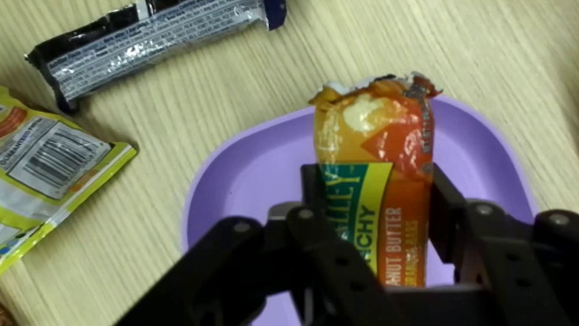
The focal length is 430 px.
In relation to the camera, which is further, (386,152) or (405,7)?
(405,7)

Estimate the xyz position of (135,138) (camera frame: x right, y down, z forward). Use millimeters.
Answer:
(-96, -16, 270)

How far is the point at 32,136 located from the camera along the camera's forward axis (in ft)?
0.791

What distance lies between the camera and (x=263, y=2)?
0.236 metres

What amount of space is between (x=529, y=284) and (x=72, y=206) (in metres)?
0.242

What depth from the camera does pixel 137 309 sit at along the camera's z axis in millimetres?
91

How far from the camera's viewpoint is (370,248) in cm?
15.3

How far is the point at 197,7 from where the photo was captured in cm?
23.7

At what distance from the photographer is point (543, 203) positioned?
24.5 centimetres

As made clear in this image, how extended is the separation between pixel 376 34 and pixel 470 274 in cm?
17.0

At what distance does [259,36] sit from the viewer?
25.4 cm

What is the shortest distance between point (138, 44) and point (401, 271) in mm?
189

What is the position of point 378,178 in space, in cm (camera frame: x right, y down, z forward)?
(3.0, 0.5, 14.8)

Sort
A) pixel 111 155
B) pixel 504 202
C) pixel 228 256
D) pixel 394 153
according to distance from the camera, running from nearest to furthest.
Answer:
pixel 228 256 < pixel 394 153 < pixel 504 202 < pixel 111 155

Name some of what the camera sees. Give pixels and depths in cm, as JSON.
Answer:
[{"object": "peanut bar", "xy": [376, 191], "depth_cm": 14.9}, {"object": "plate", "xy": [257, 184], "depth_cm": 26.2}]

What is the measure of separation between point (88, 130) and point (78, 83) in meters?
0.032

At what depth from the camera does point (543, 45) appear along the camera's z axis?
9.34 inches

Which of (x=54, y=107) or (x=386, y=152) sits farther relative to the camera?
(x=54, y=107)
